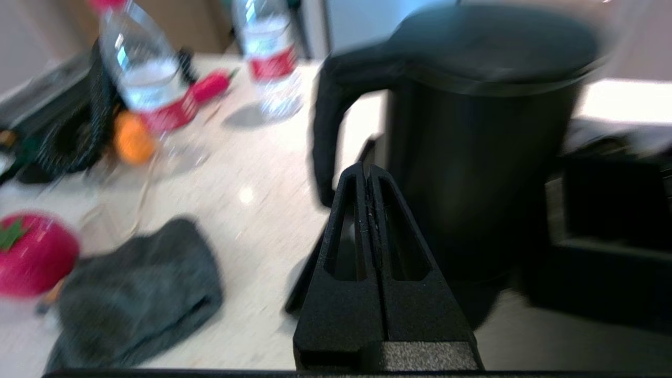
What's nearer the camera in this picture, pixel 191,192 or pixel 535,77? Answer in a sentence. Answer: Pixel 535,77 sits closer.
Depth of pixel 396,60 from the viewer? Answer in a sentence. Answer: It's about 19.7 centimetres away.
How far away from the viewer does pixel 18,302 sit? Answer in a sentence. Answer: It's about 31.4 centimetres away.
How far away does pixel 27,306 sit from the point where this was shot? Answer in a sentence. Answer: It's about 31.0 centimetres away.
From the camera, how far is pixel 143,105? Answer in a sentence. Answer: Its depth is about 36.7 centimetres.
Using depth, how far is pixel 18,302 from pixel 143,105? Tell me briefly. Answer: Looks like 22.1 centimetres.
